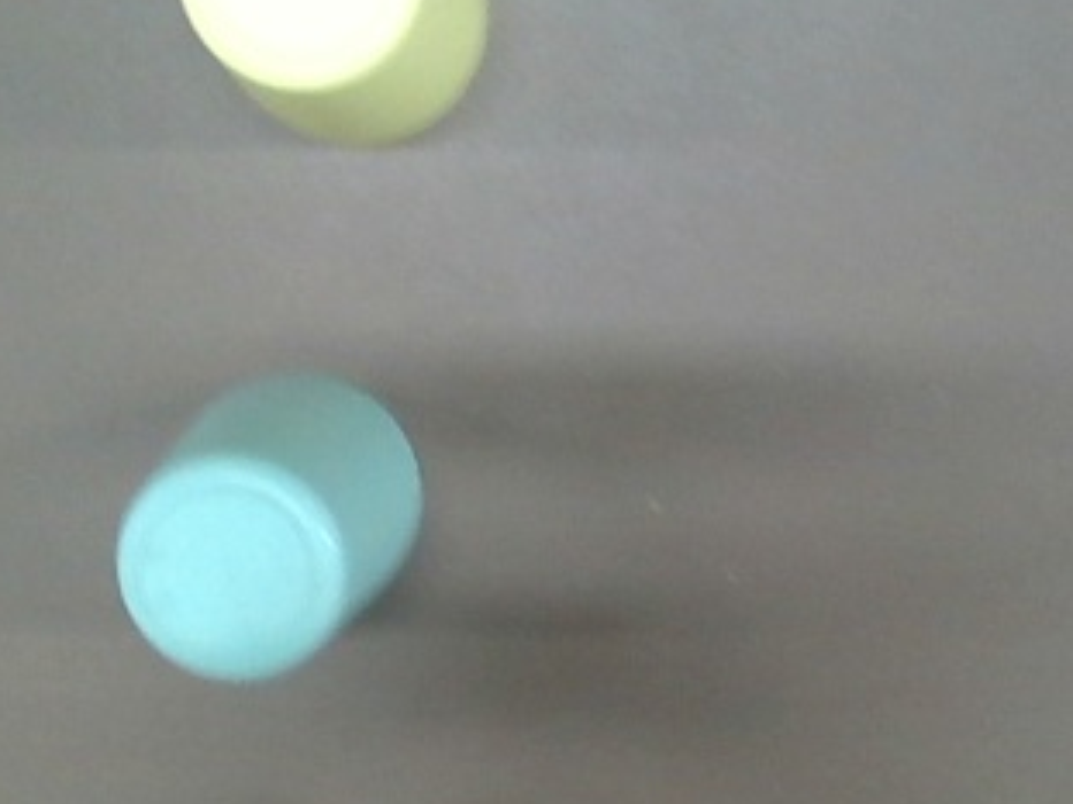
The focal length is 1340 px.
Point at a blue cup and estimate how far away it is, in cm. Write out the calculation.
Position in the image: (277, 515)
Edge pixels: (182, 439), (355, 613)
Span in pixels = sqrt((355 - 182)^2 + (613 - 439)^2) = 245 px
True span ≈ 6.1 cm
Distance from the camera = focal length * true span / span in pixels = 1340 * 6.1 / 245 = 33.4 cm
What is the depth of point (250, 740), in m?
0.415
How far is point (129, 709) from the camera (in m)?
0.414
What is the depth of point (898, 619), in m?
0.405
